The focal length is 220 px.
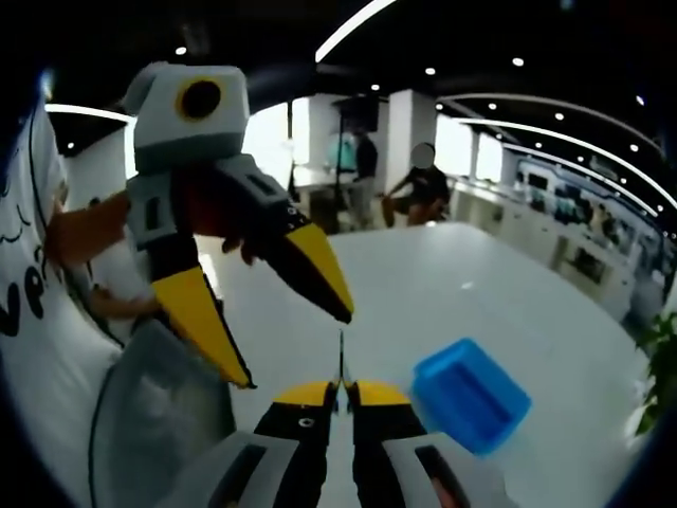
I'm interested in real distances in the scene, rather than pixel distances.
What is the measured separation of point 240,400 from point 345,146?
186.4 cm

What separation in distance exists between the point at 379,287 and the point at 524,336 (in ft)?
1.278

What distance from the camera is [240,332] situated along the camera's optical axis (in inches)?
15.55

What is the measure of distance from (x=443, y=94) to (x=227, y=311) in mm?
4519

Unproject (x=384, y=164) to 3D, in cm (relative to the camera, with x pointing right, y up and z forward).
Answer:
(85.7, 208.1, 401.2)

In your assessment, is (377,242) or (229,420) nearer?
(229,420)

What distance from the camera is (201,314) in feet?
0.261

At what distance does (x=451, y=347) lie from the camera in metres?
0.310

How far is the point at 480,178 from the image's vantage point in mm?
4443

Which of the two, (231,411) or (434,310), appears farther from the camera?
(434,310)

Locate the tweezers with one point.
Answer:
(341, 356)

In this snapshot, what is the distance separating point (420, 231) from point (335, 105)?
1455 millimetres

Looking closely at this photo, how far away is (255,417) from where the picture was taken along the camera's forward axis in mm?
251

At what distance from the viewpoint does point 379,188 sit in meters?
4.271

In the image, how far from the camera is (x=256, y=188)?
0.368 ft

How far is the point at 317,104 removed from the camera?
131.68 inches

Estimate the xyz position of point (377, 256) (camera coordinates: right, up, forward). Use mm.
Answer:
(113, 43, 694)
